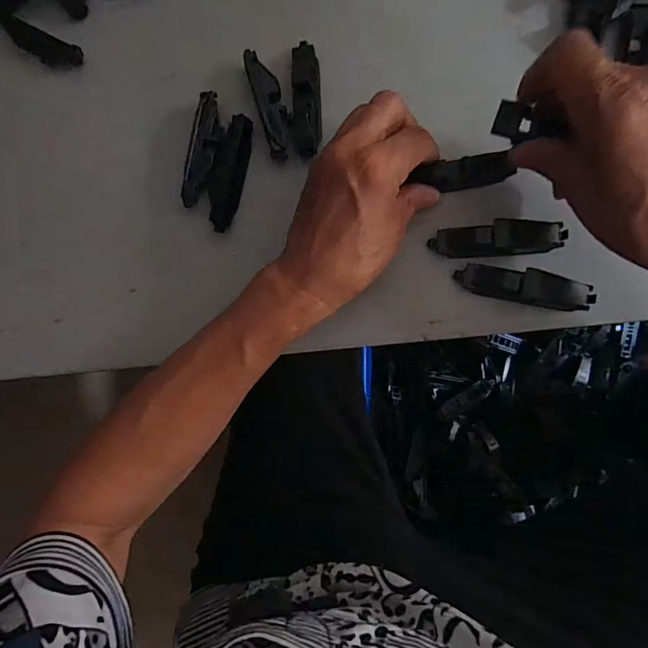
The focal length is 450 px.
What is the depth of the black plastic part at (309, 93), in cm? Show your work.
Edges: (306, 41), (306, 159)
True span: about 8.2 cm
Span in pixels = 159 - 41 = 118 px
Depth = focal length * true span / span in pixels = 450 * 8.2 / 118 = 31.3 cm
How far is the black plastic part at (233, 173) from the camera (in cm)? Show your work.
Edges: (242, 114), (215, 230)
True span: about 8.4 cm
Span in pixels = sqrt((242 - 215)^2 + (230 - 114)^2) = 119 px
Depth = focal length * true span / span in pixels = 450 * 8.4 / 119 = 31.8 cm
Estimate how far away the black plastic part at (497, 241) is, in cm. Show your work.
Edges: (426, 243), (568, 232)
True span: about 9.0 cm
Span in pixels = sqrt((568 - 426)^2 + (243 - 232)^2) = 142 px
Depth = focal length * true span / span in pixels = 450 * 9.0 / 142 = 28.5 cm
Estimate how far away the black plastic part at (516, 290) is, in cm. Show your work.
Edges: (454, 273), (596, 299)
True span: about 9.1 cm
Span in pixels = sqrt((596 - 454)^2 + (299 - 273)^2) = 144 px
Depth = focal length * true span / span in pixels = 450 * 9.1 / 144 = 28.4 cm
